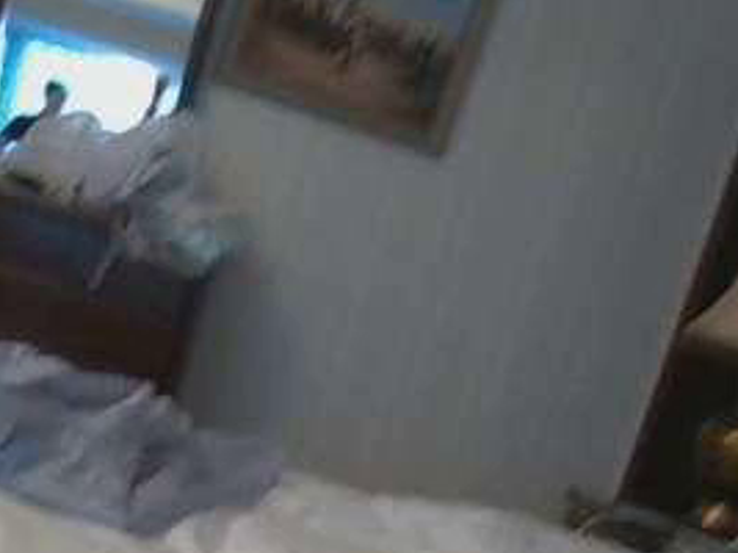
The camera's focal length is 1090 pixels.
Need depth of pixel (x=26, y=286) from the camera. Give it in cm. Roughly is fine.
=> I'd say 315 cm.
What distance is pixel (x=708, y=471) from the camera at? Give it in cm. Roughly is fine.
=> About 253 cm from the camera.
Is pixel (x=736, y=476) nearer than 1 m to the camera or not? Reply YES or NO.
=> NO.
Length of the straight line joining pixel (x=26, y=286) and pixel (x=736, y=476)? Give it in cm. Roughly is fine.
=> It's about 201 cm.
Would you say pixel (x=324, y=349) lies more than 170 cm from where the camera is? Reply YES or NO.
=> YES.
